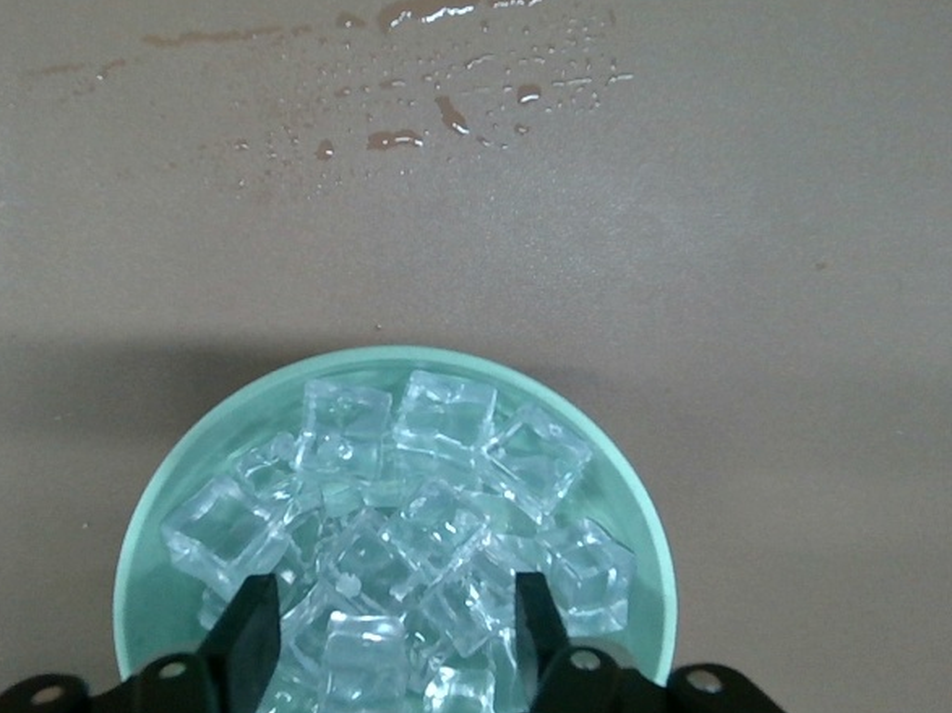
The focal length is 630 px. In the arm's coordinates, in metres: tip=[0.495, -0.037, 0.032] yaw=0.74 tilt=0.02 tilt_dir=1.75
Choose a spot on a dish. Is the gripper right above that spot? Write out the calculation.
Dish: pixel (141, 532)
Spot straight below the gripper: (397, 581)
Gap right in the picture ≈ -0.061 m
Gap up in the picture ≈ 0.024 m
Picture right, in the arm's axes = (cos(yaw), sin(yaw)) = (cos(0.74), sin(0.74)) = (0.738, 0.674)
Picture up, in the arm's axes = (-sin(yaw), cos(yaw)) = (-0.674, 0.738)
Move = gap right * picture right + gap up * picture up = -0.061 * (0.738, 0.674) + 0.024 * (-0.674, 0.738) = (-0.061, -0.023) m
Target = tip + move = (0.495, -0.037) + (-0.061, -0.023) = (0.434, -0.060) m
Distance to move = sqrt((-0.061)^2 + (-0.023)^2) = 0.065 m
Lined up (within 0.02 m)? 0.065 >= 0.02, so no
